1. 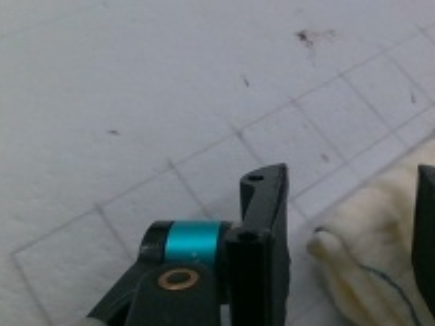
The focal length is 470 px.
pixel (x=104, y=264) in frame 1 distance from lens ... 10.9 cm.
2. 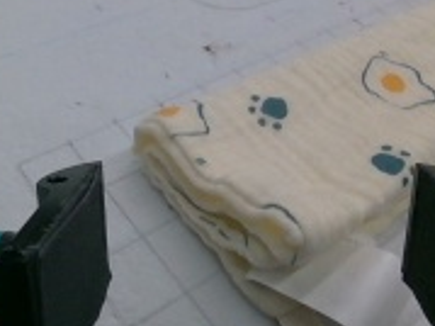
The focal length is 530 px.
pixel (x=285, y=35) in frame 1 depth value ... 14.7 cm.
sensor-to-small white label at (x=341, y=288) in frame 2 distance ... 14.9 cm.
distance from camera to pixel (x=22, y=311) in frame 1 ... 10.3 cm.
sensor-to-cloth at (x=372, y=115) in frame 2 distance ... 18.8 cm.
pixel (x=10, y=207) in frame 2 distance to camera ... 16.9 cm.
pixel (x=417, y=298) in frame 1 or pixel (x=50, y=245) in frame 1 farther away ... Pixel (x=50, y=245) in frame 1.
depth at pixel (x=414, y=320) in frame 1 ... 8.5 cm.
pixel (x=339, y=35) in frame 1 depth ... 15.0 cm.
